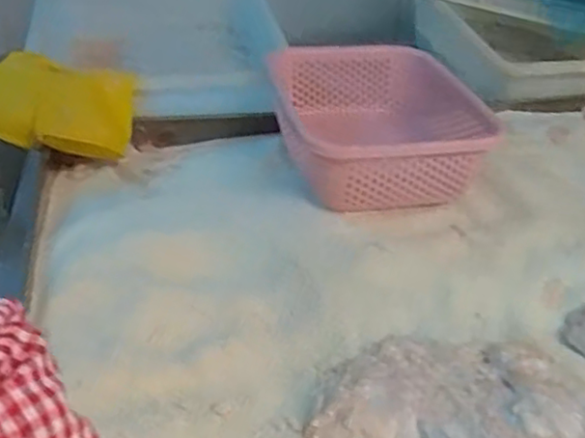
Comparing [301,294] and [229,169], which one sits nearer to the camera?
[301,294]

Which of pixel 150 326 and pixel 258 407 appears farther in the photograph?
pixel 150 326

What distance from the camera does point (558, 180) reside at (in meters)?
0.790

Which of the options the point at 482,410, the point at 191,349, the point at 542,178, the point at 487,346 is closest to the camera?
the point at 482,410

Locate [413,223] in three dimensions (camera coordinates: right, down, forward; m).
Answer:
(0.132, 0.005, 0.723)

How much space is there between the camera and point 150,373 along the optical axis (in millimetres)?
615

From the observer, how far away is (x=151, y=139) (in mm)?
896

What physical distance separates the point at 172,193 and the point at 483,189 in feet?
1.158

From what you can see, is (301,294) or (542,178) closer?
(301,294)

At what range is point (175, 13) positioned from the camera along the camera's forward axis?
1040 millimetres

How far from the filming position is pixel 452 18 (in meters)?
0.973

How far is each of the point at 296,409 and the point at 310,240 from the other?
18.7cm

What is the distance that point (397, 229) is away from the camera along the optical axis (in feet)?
2.329

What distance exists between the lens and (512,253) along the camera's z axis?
692mm

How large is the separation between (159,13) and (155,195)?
1.312ft

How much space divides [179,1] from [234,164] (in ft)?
1.211

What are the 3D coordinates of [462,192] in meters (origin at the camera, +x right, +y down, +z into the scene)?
(0.192, -0.030, 0.740)

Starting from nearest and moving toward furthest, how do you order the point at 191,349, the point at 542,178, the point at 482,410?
the point at 482,410 → the point at 191,349 → the point at 542,178

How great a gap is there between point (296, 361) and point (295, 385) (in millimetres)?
25

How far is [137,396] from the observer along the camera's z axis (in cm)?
58.9

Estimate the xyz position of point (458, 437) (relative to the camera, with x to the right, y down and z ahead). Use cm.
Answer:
(12.9, 17.0, 51.8)

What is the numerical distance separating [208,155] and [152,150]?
10.6 cm

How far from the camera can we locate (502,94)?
97.6cm
